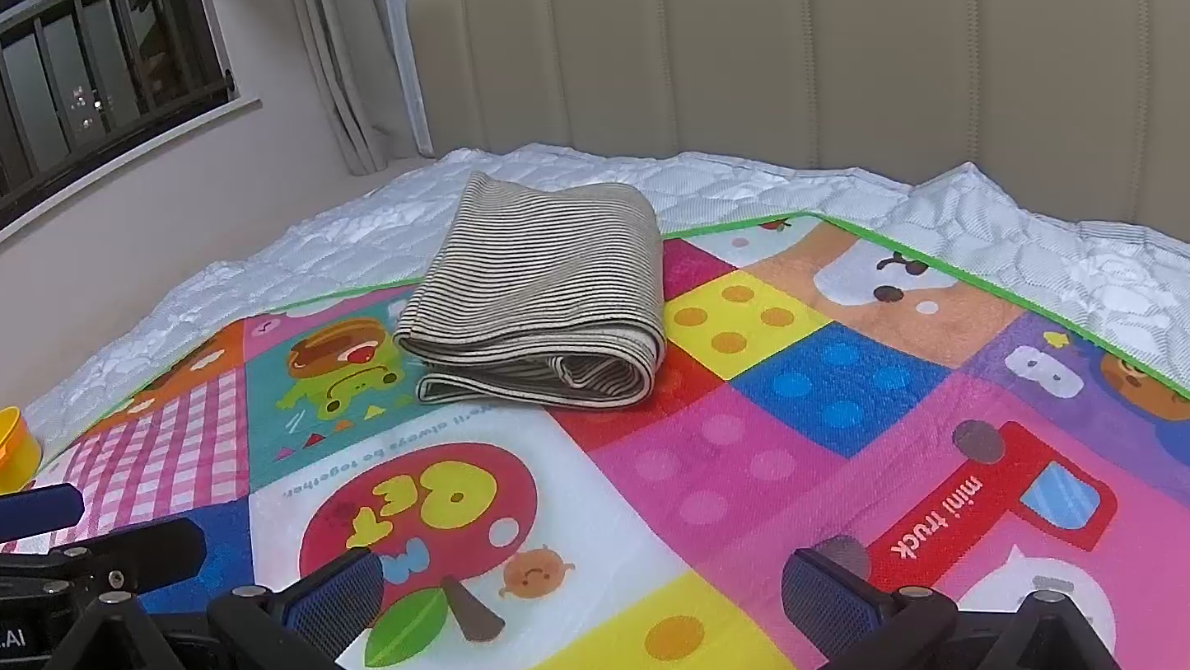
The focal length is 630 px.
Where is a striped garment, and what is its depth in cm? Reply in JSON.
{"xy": [538, 302], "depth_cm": 31.7}
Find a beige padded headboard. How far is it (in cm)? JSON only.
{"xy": [899, 34], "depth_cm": 51.0}
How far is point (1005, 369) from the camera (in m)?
0.31
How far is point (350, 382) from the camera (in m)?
0.43
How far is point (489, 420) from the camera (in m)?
0.36
